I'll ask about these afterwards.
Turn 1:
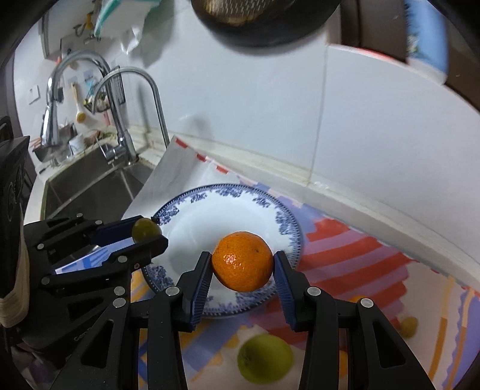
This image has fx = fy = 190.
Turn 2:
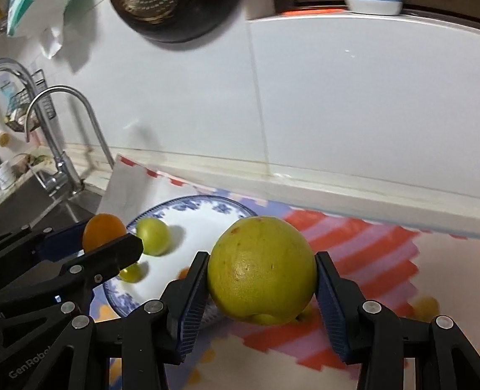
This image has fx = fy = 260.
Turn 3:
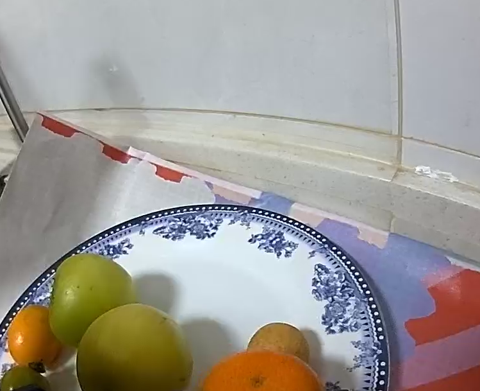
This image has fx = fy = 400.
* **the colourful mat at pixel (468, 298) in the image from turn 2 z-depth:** 18.2 centimeters
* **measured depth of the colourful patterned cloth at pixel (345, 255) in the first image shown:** 22.4 centimeters
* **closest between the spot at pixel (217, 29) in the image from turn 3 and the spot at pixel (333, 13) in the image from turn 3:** the spot at pixel (333, 13) in the image from turn 3
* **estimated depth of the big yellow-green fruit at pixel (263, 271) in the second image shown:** 9.5 centimeters
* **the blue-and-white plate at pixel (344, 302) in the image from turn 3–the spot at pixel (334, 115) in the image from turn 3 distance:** 10.3 centimeters
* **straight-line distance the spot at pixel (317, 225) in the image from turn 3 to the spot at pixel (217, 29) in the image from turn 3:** 13.3 centimeters
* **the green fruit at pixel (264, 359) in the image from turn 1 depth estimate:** 10.9 centimeters
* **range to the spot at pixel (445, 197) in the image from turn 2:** 23.8 centimeters
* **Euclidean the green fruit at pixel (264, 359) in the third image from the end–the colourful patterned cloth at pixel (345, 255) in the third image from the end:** 17.8 centimeters
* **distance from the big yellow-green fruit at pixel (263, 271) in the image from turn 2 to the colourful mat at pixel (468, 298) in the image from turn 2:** 26.9 centimeters
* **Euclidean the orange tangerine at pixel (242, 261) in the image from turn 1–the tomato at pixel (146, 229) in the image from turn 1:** 9.4 centimeters
